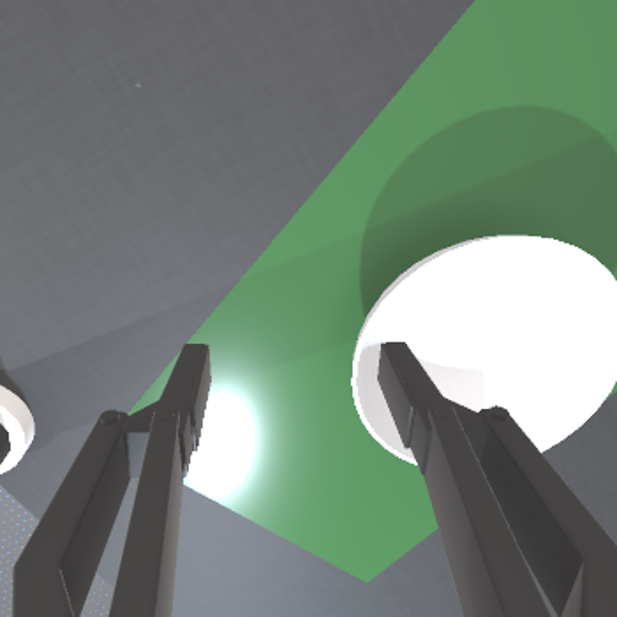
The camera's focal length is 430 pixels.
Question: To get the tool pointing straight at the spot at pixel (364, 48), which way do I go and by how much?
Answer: 0.052 m right, then 0.119 m up

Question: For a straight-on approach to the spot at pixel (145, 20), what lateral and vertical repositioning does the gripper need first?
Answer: 0.084 m left, then 0.134 m up

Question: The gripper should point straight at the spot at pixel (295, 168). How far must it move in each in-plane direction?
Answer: 0.010 m right, then 0.045 m up

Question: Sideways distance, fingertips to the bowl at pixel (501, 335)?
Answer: 0.181 m right

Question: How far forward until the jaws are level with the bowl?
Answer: ~0.172 m

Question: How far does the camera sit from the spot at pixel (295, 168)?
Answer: ~0.301 m

